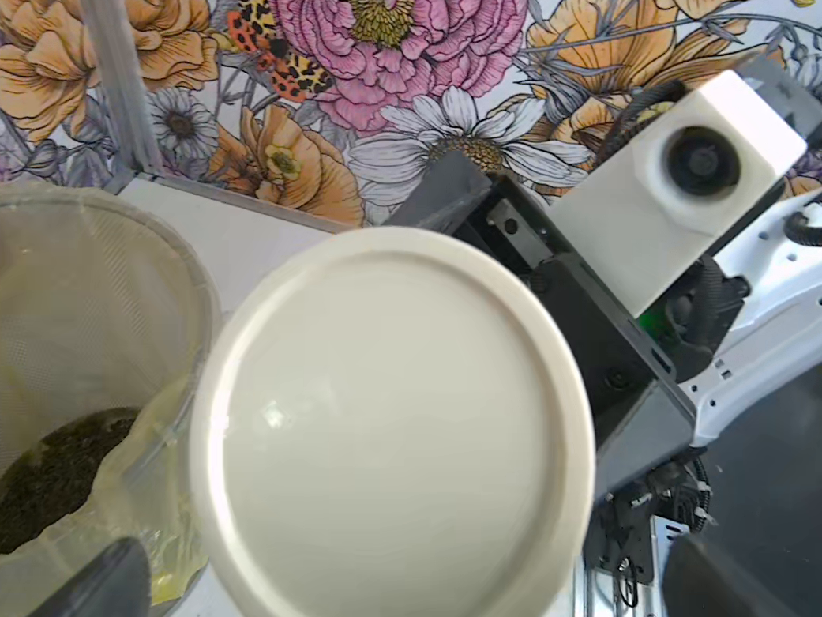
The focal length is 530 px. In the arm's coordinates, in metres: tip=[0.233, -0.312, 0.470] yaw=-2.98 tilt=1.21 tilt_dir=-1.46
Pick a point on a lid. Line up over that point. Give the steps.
Lid: pixel (391, 433)
Going straight down, the gripper lands at: (414, 569)
Gap right in the picture: about -0.006 m
Gap up in the picture: about 0.020 m
Picture right, in the arm's axes = (cos(yaw), sin(yaw)) = (cos(-2.98), sin(-2.98)) = (-0.987, -0.161)
Picture up, in the arm's axes = (-sin(yaw), cos(yaw)) = (0.161, -0.987)
Move = gap right * picture right + gap up * picture up = -0.006 * (-0.987, -0.161) + 0.020 * (0.161, -0.987) = (0.009, -0.019) m
Goal = tip + move = (0.233, -0.312) + (0.009, -0.019) = (0.242, -0.331) m
Length of the move = sqrt(0.009^2 + (-0.019)^2) = 0.021 m
Already lined up (within 0.02 m)? 0.021 >= 0.02, so no
